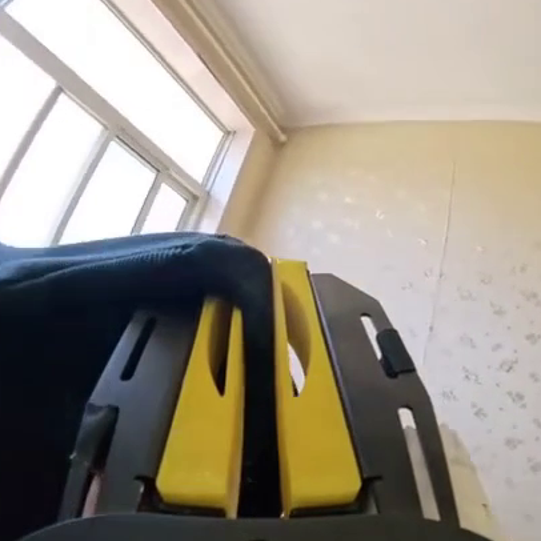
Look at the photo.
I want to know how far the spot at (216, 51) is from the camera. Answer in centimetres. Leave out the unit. 224.4
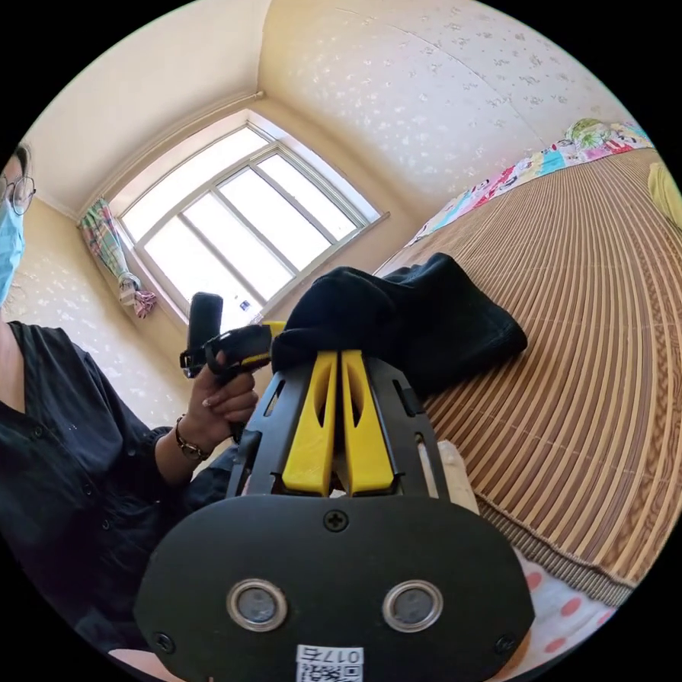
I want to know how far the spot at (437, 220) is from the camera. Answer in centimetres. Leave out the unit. 114.1
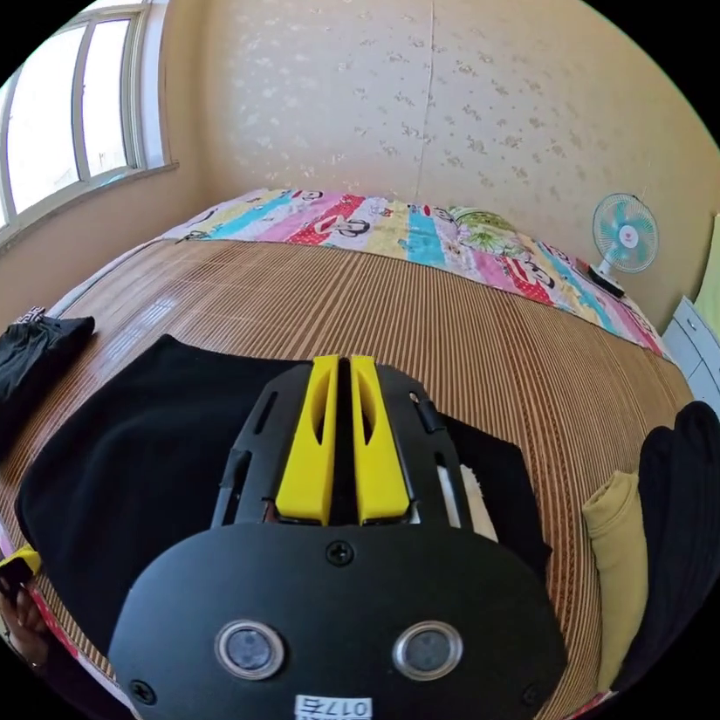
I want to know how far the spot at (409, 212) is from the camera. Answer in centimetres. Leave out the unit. 102.8
